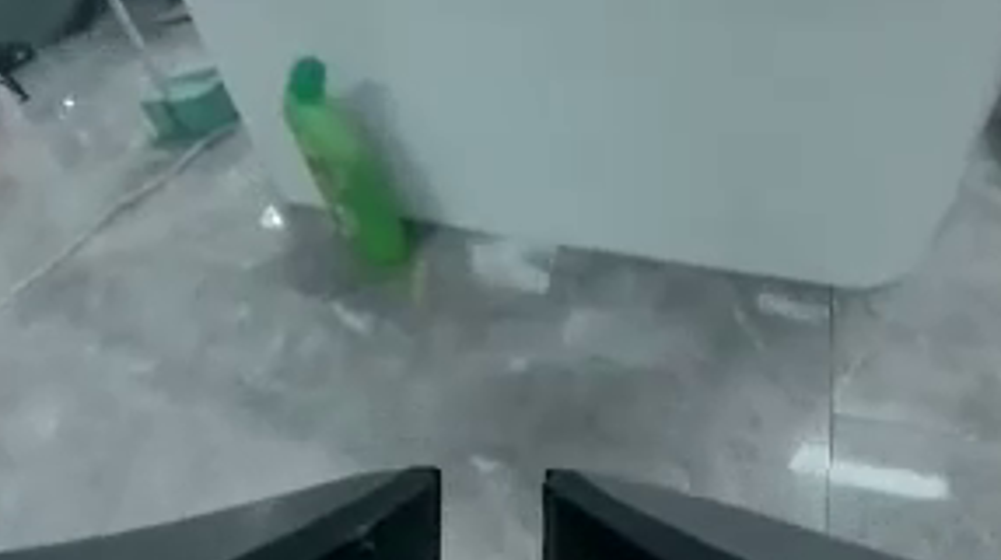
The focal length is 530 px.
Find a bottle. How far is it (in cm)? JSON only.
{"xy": [348, 159], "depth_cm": 47.2}
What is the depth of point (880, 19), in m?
0.282
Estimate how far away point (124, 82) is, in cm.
121.2
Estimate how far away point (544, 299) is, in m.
0.490
